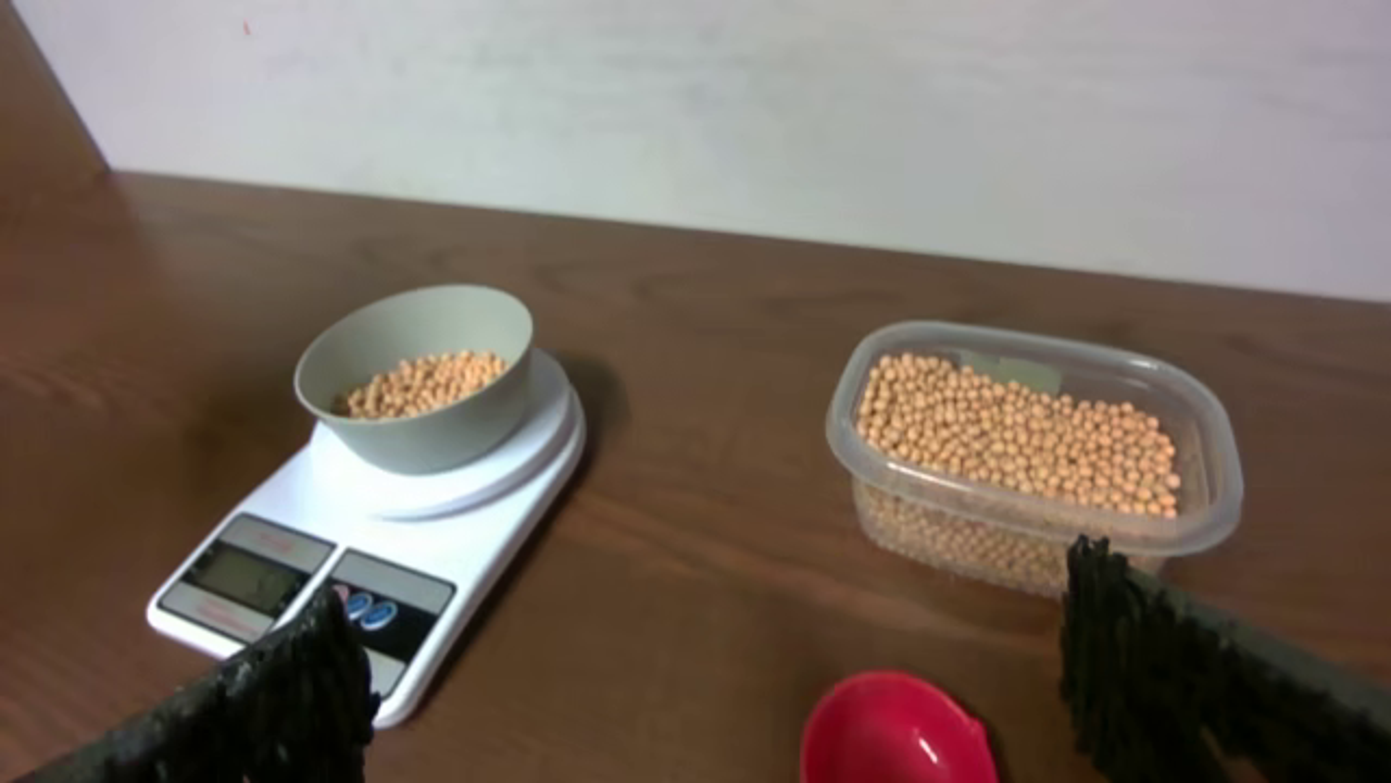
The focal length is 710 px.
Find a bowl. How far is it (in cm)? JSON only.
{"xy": [446, 318], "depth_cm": 41.1}
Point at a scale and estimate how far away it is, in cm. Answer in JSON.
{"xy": [407, 540], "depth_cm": 34.1}
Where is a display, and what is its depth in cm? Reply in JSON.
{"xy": [240, 575], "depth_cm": 33.7}
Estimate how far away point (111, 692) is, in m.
0.313
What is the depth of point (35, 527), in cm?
40.0
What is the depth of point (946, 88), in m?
0.493
